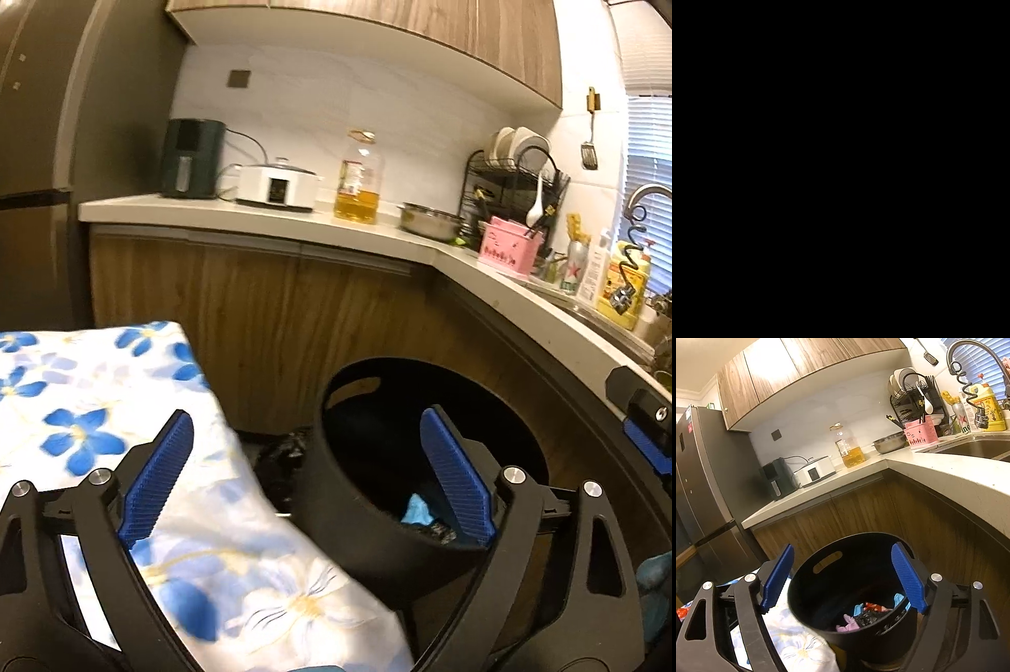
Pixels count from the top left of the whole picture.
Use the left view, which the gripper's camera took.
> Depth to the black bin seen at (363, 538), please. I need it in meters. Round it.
Roughly 0.17 m.
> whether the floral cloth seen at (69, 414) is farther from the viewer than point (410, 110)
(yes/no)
No.
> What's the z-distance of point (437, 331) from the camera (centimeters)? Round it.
Roughly 77 cm.
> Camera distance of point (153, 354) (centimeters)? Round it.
Roughly 38 cm.
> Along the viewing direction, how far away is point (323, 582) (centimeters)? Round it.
Roughly 18 cm.
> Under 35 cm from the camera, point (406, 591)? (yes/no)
Yes.
